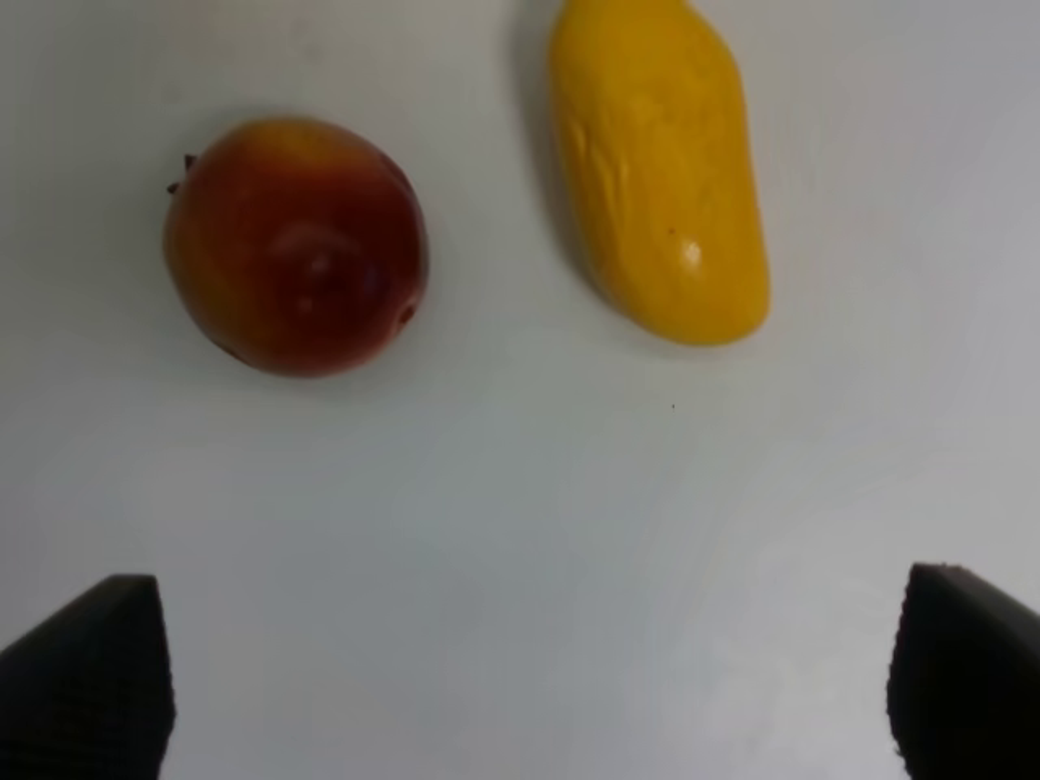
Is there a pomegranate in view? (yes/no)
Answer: yes
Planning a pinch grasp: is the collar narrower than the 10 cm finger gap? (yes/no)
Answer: not in the image
